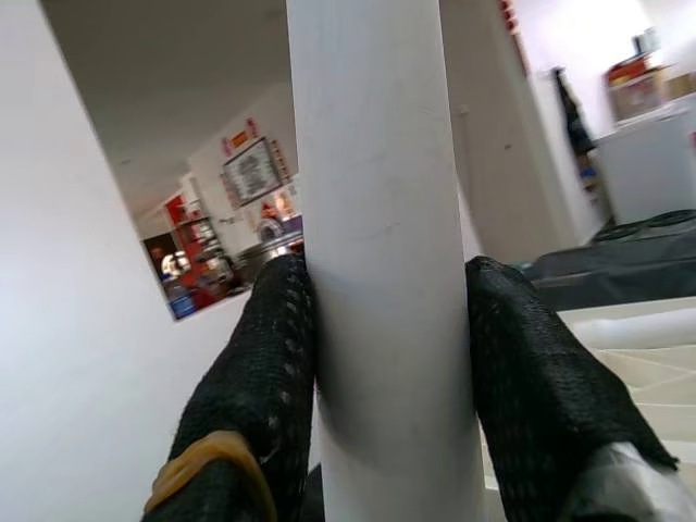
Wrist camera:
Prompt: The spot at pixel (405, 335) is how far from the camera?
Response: 3.0in

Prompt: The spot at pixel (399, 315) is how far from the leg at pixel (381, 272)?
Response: 0.3in

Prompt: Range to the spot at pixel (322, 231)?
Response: 3.2in

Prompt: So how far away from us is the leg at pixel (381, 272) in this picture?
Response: 3.0in

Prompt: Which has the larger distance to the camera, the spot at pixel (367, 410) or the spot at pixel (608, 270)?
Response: the spot at pixel (608, 270)

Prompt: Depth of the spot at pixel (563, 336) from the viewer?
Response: 2.5in

